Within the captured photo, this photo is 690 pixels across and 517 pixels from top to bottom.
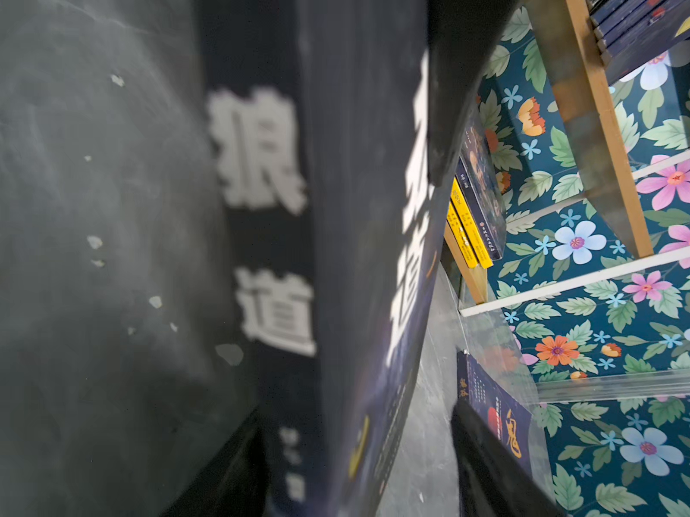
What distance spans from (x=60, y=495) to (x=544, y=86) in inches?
25.62

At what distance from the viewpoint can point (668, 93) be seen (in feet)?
1.351

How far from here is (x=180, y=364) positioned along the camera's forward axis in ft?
0.376

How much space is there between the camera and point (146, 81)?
5.36 inches

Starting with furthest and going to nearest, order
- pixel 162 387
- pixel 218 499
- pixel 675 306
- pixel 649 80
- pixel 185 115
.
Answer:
pixel 675 306
pixel 649 80
pixel 185 115
pixel 162 387
pixel 218 499

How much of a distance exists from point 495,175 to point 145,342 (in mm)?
461

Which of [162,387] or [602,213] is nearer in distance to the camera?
[162,387]

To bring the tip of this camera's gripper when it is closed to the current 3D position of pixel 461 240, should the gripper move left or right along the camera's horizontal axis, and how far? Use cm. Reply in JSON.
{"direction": "right", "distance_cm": 13.9}

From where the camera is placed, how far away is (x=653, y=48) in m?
0.257

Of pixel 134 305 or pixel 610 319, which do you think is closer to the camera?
pixel 134 305

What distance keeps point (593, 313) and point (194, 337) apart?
2.534 feet

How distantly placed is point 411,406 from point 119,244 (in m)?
0.216

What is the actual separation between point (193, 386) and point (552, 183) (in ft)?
2.072

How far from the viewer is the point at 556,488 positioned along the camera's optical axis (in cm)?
57.6

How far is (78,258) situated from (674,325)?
0.888 m

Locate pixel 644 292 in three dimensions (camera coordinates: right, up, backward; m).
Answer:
(0.597, -0.064, -0.549)

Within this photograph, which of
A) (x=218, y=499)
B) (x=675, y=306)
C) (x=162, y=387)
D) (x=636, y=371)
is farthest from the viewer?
(x=636, y=371)

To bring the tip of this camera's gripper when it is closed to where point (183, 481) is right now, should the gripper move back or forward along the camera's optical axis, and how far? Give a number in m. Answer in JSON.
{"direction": "back", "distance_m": 0.019}

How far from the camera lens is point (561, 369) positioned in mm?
691

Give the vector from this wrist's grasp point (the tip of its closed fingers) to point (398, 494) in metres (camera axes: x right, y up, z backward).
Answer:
(0.031, -0.095, -0.095)

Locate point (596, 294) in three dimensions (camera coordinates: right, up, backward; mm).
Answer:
(526, -70, -584)

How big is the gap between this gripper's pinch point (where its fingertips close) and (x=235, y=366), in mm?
62

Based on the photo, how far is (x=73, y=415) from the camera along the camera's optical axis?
0.294 ft

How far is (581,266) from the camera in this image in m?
0.572

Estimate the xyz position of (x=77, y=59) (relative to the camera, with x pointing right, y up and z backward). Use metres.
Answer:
(-0.103, 0.072, -0.116)

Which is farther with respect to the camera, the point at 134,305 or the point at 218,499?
the point at 134,305

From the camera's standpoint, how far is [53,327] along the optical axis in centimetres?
9.1
